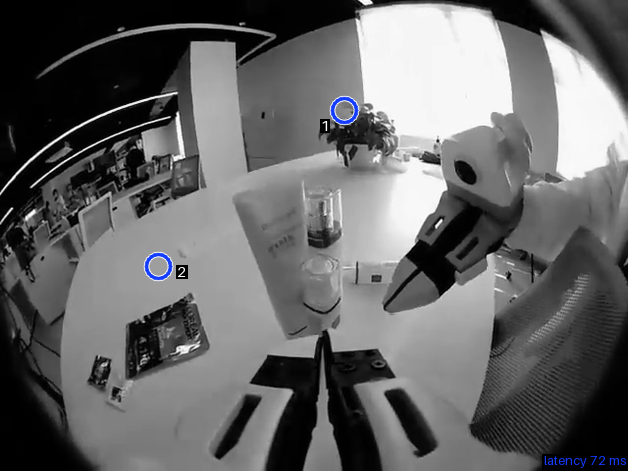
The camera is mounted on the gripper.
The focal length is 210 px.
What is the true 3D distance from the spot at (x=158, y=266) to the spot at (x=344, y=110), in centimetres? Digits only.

262.0

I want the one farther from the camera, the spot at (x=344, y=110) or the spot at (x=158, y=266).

spot at (x=344, y=110)

